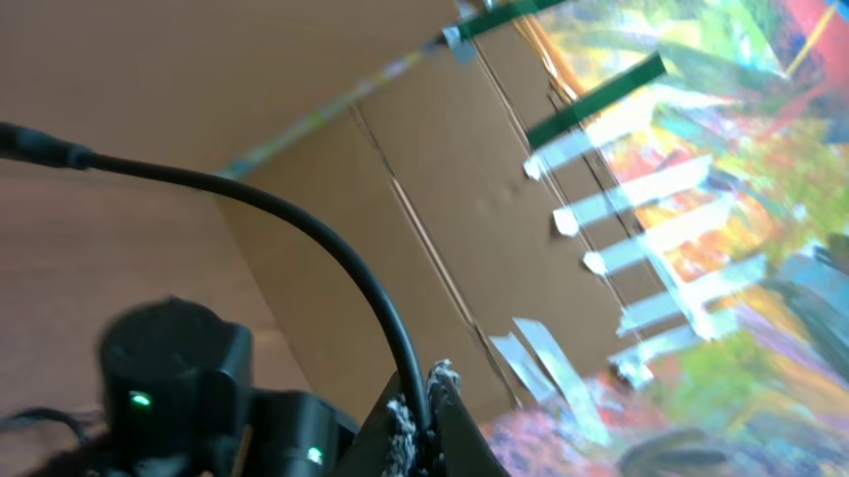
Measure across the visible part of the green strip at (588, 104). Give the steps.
Physical size ≈ 30.9 cm
Opposite edges: (528, 140), (661, 62)
Size in the image = √((661 − 528)² + (140 − 62)²) = 154 px
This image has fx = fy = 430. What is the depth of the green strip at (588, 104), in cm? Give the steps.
Depth = focal length × physical size ÷ size in the image = 430 × 30.9 ÷ 154 = 86.3 cm
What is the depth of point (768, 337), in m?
0.867
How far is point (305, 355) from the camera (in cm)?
107.3
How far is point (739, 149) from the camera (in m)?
0.863
